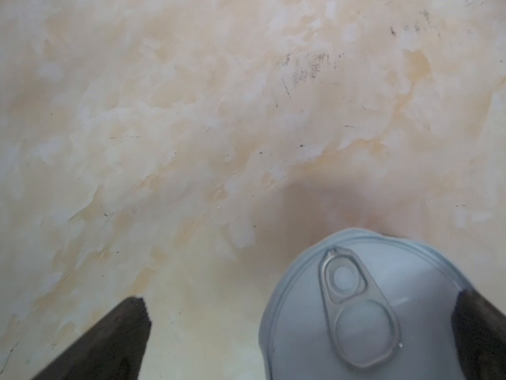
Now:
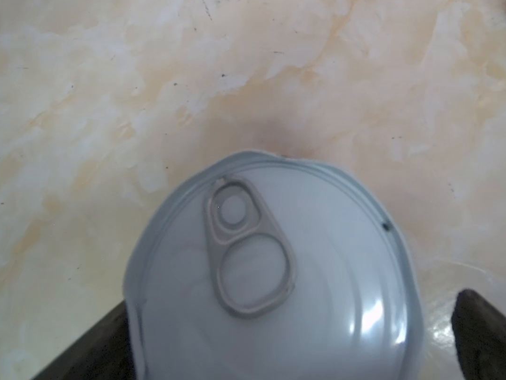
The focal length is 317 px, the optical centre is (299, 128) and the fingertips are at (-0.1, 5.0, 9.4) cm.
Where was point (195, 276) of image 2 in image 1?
[315, 332]
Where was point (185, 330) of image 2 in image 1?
out of view
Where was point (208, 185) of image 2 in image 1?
[321, 256]
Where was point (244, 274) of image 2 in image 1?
[356, 333]
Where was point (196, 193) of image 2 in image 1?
[312, 261]
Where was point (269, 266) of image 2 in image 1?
[377, 328]
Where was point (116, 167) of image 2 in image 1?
[212, 224]
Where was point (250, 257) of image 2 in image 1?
[360, 318]
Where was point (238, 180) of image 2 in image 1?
[346, 252]
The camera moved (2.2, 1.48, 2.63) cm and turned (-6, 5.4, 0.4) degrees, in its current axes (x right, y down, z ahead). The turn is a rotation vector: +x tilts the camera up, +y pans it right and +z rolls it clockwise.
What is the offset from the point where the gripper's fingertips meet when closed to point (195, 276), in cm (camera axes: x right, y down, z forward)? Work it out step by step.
Same point in image 1: (315, 332)
Lens distortion: small
With the camera's turn undone = (315, 332) rotated by (6, -5.4, -0.4) degrees = (286, 288)
Parallax in x = 286 - 195 = 91 px
Pixels from centre = 286 - 299 = -13 px
Depth = (focal length * move right - pixels from centre * move ahead) / parallax = (317 * 2.2 - (-13) * 2.63) / 91 = (697.4 - (-34.19)) / 91 = 731.59 / 91 = 8.0 cm
Right of the camera: about -2.6 cm
Down from the camera: about 3.5 cm
From the fingertips = (right, down, depth) - fingertips = (-2.6, 3.5, 8.0) - (-0.1, 5.0, 9.4) = (-2.5, -1.5, -1.4) cm
Between the fingers? no
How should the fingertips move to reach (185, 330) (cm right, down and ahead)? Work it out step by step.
Same point in image 1: out of view, so can't triangulate
Estimated depth: about 7.4 cm
Right of the camera: about -2.7 cm
Down from the camera: about 4.4 cm
From the fingertips = (right, down, depth) - fingertips = (-2.7, 4.4, 7.4) - (-0.1, 5.0, 9.4) = (-2.6, -0.6, -2.0) cm
Between the fingers? maybe
